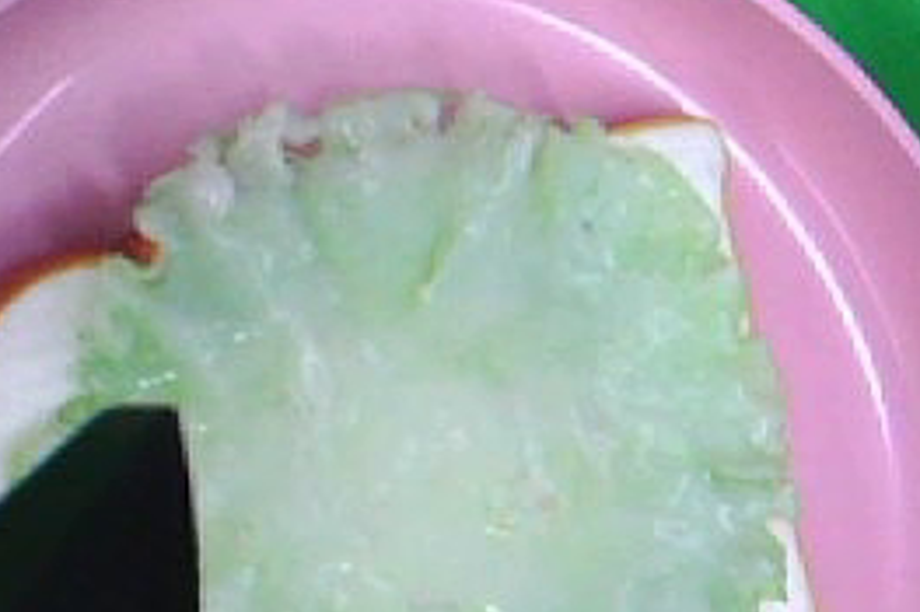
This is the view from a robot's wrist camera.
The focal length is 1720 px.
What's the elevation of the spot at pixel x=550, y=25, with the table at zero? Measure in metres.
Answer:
0.017 m.
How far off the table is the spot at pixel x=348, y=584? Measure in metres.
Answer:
0.028 m.
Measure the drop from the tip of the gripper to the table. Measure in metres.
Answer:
0.166 m.
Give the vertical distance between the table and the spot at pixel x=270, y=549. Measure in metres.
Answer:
0.027 m.
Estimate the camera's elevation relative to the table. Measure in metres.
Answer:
0.282 m.
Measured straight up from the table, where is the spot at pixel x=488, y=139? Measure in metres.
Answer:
0.028 m.
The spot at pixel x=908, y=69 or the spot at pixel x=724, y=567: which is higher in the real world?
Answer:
The spot at pixel x=724, y=567.
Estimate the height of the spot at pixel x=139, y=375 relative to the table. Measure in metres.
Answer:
0.027 m.
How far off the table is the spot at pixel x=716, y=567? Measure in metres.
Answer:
0.031 m.
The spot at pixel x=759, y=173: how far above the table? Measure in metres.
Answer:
0.016 m.
